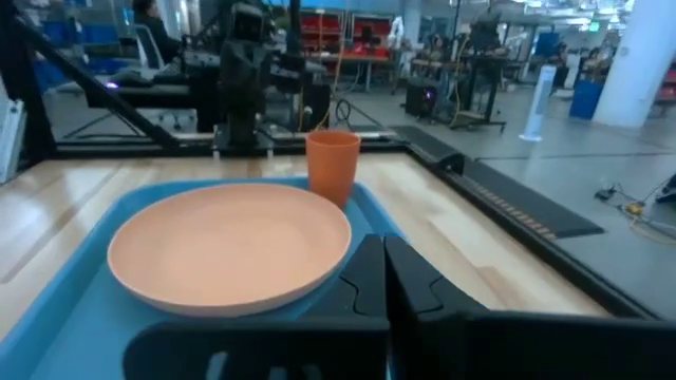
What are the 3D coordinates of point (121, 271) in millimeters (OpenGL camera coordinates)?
(-188, -66, -295)

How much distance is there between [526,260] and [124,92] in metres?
1.013

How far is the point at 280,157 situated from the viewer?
67.4cm

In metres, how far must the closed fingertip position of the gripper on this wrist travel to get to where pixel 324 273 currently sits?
0.209

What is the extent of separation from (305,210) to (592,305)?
329 mm

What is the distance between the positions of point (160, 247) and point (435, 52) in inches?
175.83

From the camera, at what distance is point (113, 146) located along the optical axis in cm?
62.4

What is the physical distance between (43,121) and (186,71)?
1.482ft

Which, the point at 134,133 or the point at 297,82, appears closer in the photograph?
the point at 297,82

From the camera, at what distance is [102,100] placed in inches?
23.46

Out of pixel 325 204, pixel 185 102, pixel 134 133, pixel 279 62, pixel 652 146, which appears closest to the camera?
pixel 325 204

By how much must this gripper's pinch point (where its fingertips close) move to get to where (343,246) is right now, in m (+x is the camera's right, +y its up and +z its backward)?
(-0.008, -0.035, -0.253)

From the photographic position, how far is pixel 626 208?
2.228 m

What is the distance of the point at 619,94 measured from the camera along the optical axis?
13.033ft

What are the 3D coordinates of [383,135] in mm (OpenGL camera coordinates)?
(98, 136, -805)

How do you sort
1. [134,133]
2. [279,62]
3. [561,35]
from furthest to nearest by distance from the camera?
[561,35]
[134,133]
[279,62]

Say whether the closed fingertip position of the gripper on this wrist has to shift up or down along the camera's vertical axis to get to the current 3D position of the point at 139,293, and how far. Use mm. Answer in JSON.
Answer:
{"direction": "down", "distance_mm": 59}

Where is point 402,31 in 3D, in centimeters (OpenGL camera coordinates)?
(78.7, 208.9, -442.3)

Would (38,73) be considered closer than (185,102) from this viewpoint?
Yes

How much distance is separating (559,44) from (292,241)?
5436mm

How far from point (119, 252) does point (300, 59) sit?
0.377 metres

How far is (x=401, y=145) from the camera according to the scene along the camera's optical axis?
0.749m

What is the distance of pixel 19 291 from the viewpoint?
0.307 m

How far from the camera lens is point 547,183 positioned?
2565 millimetres

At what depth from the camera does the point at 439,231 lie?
45.1 cm

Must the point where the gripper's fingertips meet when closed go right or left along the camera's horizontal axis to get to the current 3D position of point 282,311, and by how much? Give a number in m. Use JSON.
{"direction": "left", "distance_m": 0.062}

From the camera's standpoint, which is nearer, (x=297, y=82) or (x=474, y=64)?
(x=297, y=82)
